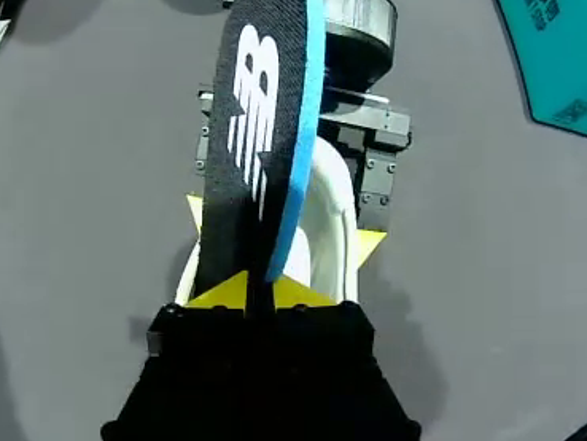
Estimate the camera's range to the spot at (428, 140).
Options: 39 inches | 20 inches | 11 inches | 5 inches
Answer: 11 inches
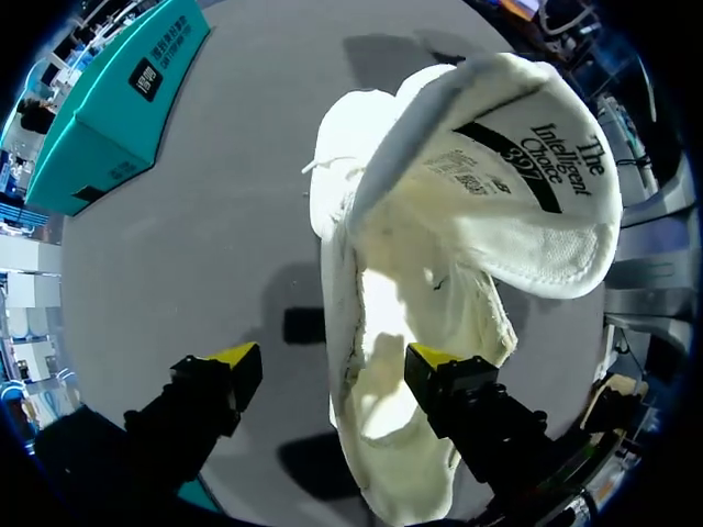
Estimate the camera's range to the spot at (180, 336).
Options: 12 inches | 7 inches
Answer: 7 inches
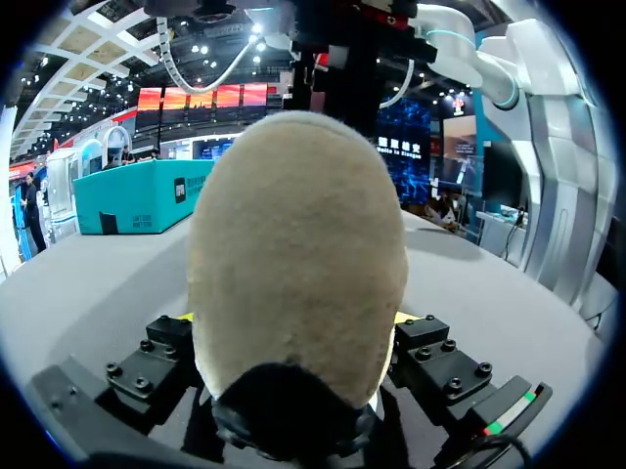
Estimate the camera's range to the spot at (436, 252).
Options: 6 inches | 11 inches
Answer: 11 inches
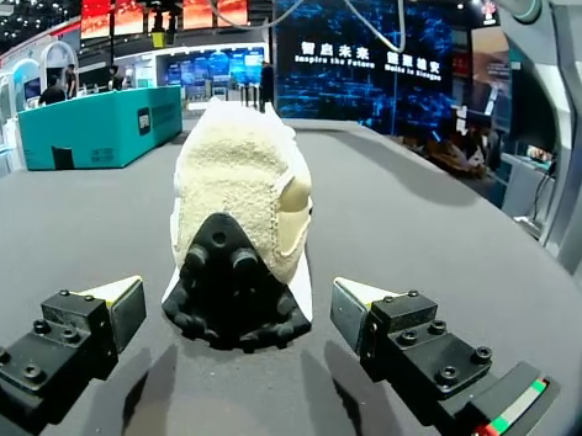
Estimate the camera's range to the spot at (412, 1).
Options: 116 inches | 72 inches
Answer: 72 inches
